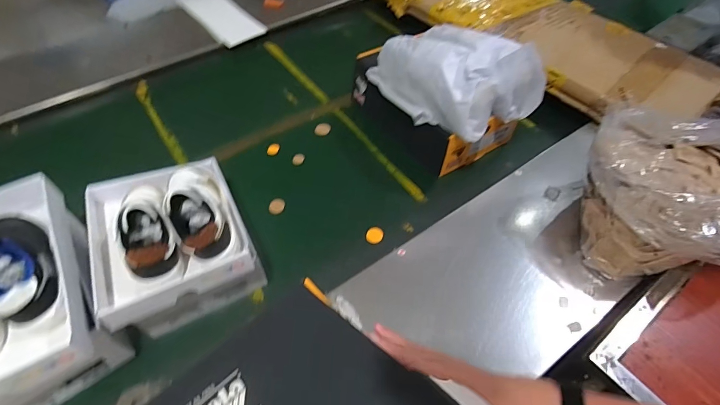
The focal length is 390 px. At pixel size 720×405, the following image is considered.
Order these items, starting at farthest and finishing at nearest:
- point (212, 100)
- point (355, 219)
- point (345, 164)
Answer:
point (212, 100), point (345, 164), point (355, 219)

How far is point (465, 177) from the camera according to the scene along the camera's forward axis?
31.16 inches

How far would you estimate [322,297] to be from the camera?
1.558 feet

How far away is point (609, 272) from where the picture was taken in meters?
0.588

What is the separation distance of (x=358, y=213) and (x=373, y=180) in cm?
8.5

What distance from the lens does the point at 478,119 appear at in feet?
2.150

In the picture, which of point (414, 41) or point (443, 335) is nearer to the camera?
point (443, 335)

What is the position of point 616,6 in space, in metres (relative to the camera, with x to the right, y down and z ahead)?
(0.712, -0.545, 1.072)

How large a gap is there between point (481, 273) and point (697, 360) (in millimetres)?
286

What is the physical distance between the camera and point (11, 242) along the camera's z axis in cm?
46.7

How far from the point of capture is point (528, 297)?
22.89 inches

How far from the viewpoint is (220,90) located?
2.975 ft

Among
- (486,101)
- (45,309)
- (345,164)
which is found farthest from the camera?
(345,164)

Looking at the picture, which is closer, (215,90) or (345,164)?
(345,164)

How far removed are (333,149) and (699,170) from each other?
616 millimetres

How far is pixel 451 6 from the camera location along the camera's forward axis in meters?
1.015

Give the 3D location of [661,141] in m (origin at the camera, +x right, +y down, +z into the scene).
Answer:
(0.458, -0.093, 0.586)

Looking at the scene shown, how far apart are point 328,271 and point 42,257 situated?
385 mm

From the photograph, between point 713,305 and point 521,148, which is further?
point 521,148

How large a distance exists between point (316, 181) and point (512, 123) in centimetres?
41.9

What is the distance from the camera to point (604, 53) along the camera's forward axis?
852 mm

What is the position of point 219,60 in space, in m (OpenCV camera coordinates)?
(-0.363, -0.365, 0.995)

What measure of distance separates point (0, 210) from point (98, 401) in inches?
12.47
